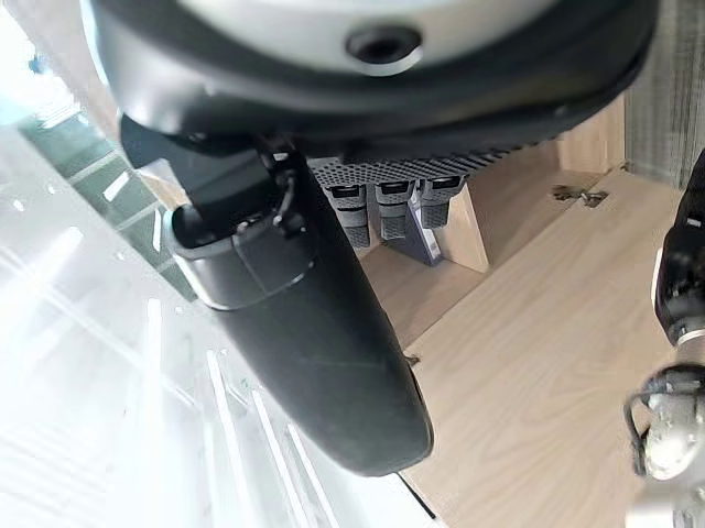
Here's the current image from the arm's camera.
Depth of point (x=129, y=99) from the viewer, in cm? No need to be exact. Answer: About 5 cm
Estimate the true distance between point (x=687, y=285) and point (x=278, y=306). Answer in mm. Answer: About 457 mm
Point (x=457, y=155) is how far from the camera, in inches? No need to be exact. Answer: About 3 in
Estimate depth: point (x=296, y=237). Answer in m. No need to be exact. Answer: About 0.06 m
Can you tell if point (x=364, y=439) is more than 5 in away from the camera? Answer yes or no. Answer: No
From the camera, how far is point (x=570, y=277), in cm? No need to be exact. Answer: About 61 cm
